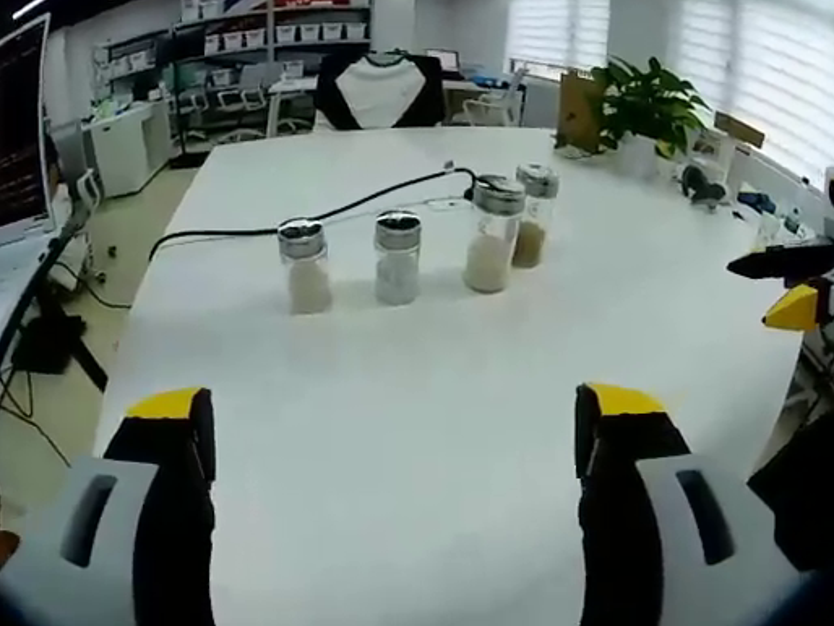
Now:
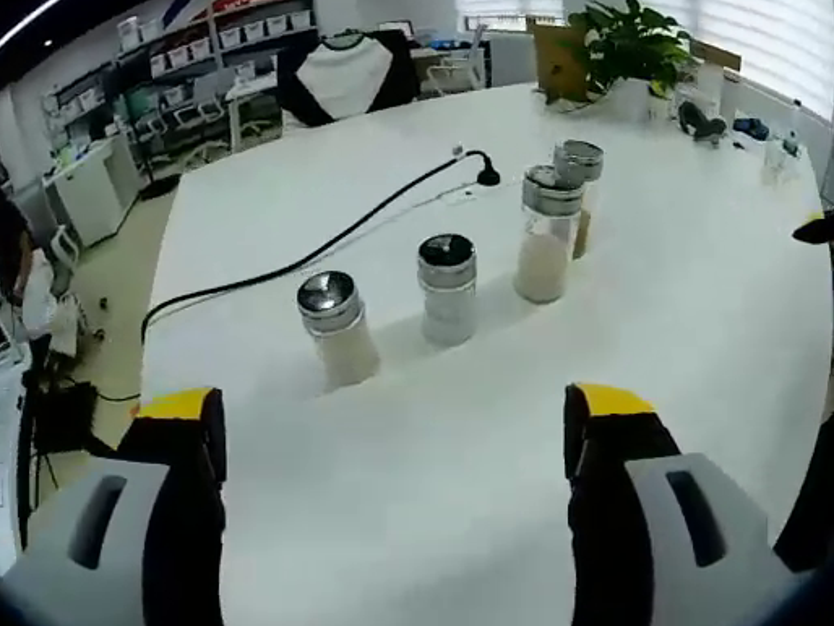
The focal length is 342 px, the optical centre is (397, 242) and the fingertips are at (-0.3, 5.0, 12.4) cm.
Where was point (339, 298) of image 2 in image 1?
[308, 233]
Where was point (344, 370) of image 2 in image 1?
[304, 301]
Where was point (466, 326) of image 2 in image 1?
[408, 290]
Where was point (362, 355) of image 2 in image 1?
[320, 292]
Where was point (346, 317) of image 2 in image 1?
[310, 248]
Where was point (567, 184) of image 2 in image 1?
[512, 189]
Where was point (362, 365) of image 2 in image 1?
[319, 300]
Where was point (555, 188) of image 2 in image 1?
[500, 191]
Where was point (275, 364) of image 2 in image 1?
[252, 294]
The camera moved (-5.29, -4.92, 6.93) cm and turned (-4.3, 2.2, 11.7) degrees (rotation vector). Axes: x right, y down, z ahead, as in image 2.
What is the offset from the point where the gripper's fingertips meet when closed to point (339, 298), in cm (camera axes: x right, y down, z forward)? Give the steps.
In image 1: (308, 233)
Lens distortion: small
Without the rotation = (308, 233) rotated by (4.3, -2.2, -11.7) degrees = (291, 227)
Shift in y = 227 − 298 = -71 px
Pixels from centre = 227 − 242 = -15 px
Depth = (focal length × move down − pixels from centre × move ahead) / shift = (342 × (-4.92) − (-15) × 6.93) / (-71) = (-1682.64 − (-103.95)) / (-71) = -1578.69 / (-71) = 22.2 cm
Right of the camera = (x − centre x) × depth / focal length = (339 − 397) × 22.2 / 342 = -3.8 cm
Down from the camera = (y − centre y) × depth / focal length = (298 − 242) × 22.2 / 342 = 3.6 cm
Offset = (right, down, depth) − fingertips = (-3.8, 3.6, 22.2) − (-0.3, 5.0, 12.4) = (-3.5, -1.4, 9.8) cm
Between the fingers? no
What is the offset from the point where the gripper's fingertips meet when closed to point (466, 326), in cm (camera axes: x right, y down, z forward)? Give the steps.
In image 1: (408, 290)
Lens distortion: small
Without the rotation = (408, 290) rotated by (4.3, -2.2, -11.7) degrees = (402, 262)
Shift in x = 402 − 466 = -64 px
Pixels from centre = 402 − 397 = 5 px
Depth = (focal length × move right − pixels from centre × move ahead) / shift = (342 × (-5.29) − 5 × 6.93) / (-64) = (-1809.18 − 34.65) / (-64) = -1843.83 / (-64) = 28.8 cm
Right of the camera ≈ 6.0 cm
Down from the camera ≈ 7.4 cm
Offset = (right, down, depth) − fingertips = (6.0, 7.4, 28.8) − (-0.3, 5.0, 12.4) = (6.3, 2.4, 16.4) cm
Between the fingers? no
